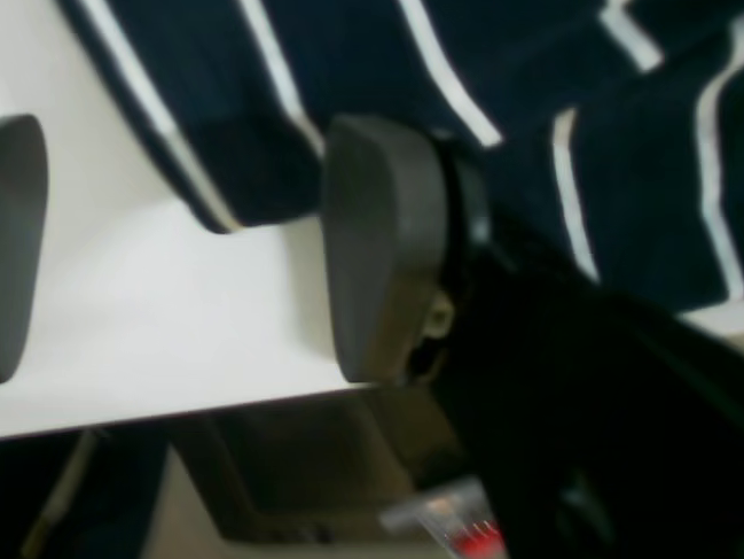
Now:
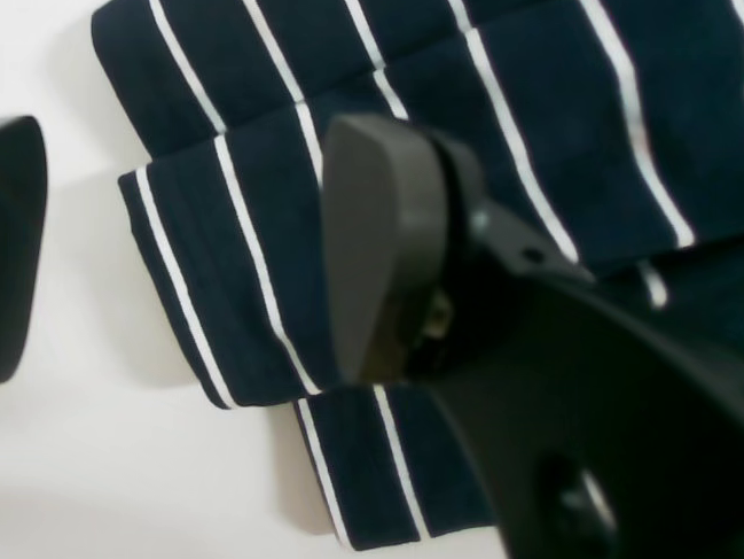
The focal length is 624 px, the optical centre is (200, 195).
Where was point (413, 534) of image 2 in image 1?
hidden
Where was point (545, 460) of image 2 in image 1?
on the gripper
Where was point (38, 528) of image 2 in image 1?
out of view
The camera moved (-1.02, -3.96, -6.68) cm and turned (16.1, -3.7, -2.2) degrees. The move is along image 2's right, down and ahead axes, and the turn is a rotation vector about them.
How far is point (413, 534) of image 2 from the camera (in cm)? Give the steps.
Match in image 1: hidden, so can't triangulate
Depth by eye ≈ 21.3 cm
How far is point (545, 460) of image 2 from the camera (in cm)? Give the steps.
Match in image 1: it moves with the camera, so can't triangulate
Depth by eye ≈ 7.2 cm
